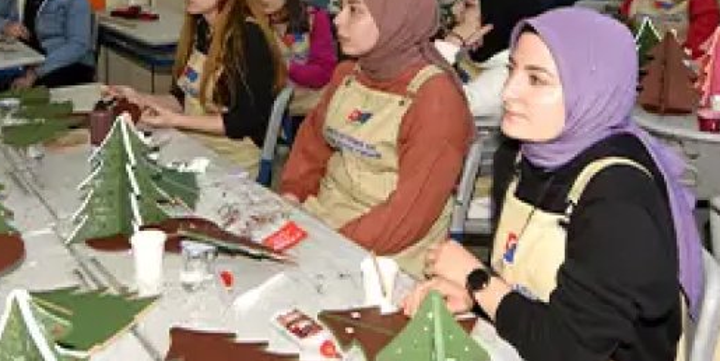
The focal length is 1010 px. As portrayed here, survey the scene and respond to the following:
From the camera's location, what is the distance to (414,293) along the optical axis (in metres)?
2.00

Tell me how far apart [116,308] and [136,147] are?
547 mm

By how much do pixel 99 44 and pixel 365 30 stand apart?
4131 millimetres

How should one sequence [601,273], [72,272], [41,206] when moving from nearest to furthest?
[601,273], [72,272], [41,206]

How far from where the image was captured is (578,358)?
1763 millimetres

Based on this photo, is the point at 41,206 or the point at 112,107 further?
the point at 112,107

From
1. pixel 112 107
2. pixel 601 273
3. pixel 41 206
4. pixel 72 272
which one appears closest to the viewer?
pixel 601 273

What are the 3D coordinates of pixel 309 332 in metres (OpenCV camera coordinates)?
(-0.10, 0.28, 1.92)

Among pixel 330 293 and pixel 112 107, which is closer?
pixel 330 293

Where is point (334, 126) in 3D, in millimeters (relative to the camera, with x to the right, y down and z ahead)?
(-77, -161, 3009)

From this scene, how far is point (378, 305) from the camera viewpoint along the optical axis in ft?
6.57

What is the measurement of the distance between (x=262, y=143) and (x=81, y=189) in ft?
3.37

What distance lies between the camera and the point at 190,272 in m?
2.14

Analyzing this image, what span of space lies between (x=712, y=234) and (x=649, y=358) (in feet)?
1.54

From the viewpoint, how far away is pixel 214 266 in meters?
2.24

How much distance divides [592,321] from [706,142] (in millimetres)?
1476

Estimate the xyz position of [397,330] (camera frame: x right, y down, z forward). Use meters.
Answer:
(0.07, 0.27, 1.89)

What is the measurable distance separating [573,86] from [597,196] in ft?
0.70

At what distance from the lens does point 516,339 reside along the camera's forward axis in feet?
5.99

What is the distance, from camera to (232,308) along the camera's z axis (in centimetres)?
204

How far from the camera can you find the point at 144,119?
11.5 feet

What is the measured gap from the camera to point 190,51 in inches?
151

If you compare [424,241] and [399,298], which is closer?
[399,298]
